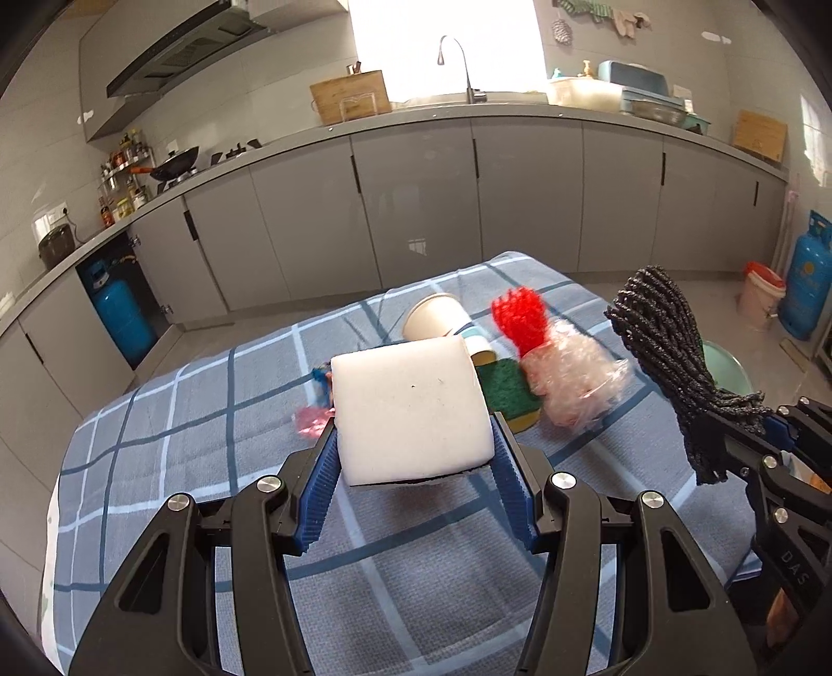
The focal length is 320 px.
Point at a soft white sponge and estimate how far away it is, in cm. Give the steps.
Pixel: (410, 410)
Edges: (336, 425), (483, 398)
Span in pixels = sqrt((483 - 336)^2 + (425 - 398)^2) = 149 px
Actual span ≈ 5.5 cm
Depth = focal length * actual span / span in pixels = 320 * 5.5 / 149 = 11.8 cm
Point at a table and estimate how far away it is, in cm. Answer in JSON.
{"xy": [155, 442], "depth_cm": 29.9}
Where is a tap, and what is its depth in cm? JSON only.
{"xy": [470, 93], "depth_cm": 114.7}
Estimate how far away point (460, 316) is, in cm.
31.9
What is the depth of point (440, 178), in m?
1.05
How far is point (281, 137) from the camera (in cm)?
138.5
